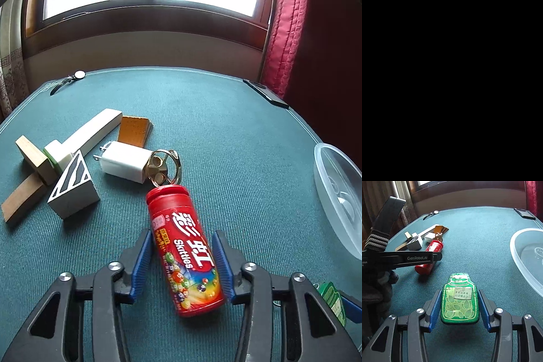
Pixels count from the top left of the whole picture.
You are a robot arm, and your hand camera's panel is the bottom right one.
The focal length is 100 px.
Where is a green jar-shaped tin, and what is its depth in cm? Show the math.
Position in the image: (459, 300)
Opposite edges: (441, 298), (478, 298)
Apparent span = 478 - 441 = 37 px
Real span ≈ 4.0 cm
Distance = focal length · real span / apparent span = 100 · 4.0 / 37 = 10.8 cm
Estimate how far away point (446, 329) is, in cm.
11.9
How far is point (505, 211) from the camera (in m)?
0.421
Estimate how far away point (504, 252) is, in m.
0.206
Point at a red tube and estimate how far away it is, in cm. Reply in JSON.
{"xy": [435, 246], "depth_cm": 22.5}
